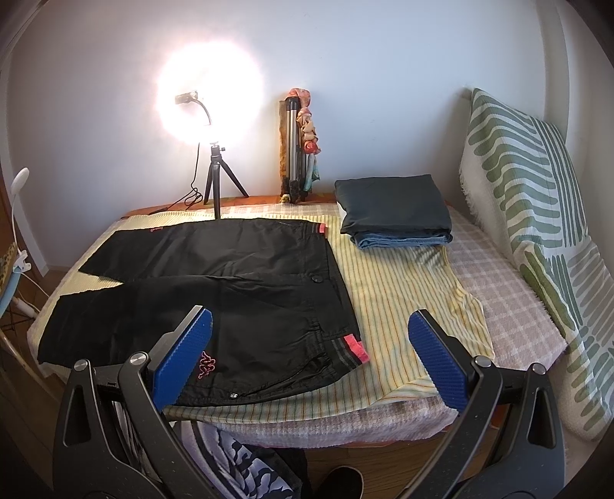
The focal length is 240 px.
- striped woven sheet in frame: Yes
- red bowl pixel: Not in frame
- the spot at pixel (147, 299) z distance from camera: 32.3cm
